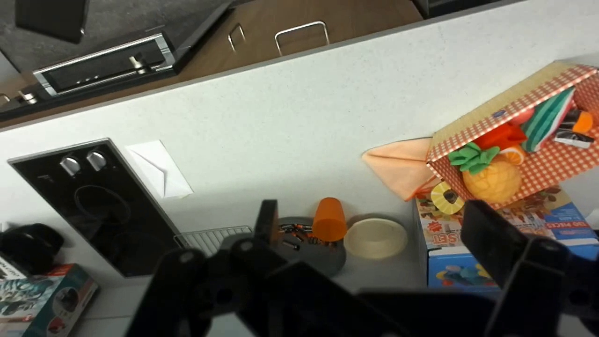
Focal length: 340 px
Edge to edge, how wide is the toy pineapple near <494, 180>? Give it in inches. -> 3.3 in
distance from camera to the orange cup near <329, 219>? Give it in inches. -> 29.5 in
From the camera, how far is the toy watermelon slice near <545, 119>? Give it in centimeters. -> 57.7 cm
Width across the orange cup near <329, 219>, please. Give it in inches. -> 2.8 in
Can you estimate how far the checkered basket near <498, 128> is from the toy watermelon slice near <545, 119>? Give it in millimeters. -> 74 mm
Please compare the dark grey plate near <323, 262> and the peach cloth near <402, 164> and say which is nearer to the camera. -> The peach cloth
